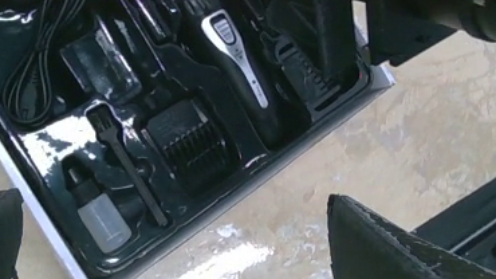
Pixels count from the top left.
**Question:** Could you tell me how long the small bottle is in the real world? Tell me briefly.
**Answer:** Around 5.5 cm long.

**Question:** Determine whether the small bottle is narrower than 5 cm. Return a boolean.
**Answer:** True

**Question:** How far into the scene is the small bottle, counting from the camera? Tell me briefly.
**Answer:** Roughly 30.4 cm from the viewpoint.

